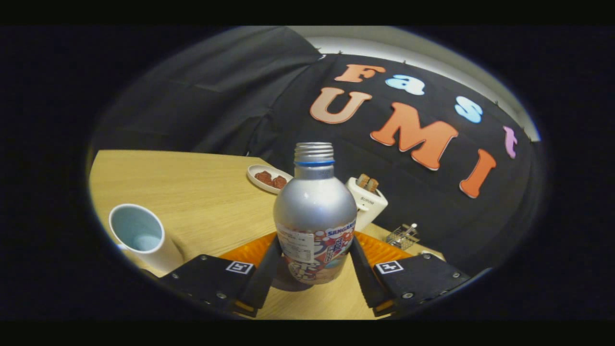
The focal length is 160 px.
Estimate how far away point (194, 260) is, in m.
0.07
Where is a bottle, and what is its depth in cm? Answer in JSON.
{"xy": [314, 207], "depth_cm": 9.6}
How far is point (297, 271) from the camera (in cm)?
12.1
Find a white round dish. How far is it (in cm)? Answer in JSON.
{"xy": [255, 168], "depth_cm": 55.7}
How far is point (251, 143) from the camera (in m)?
0.90
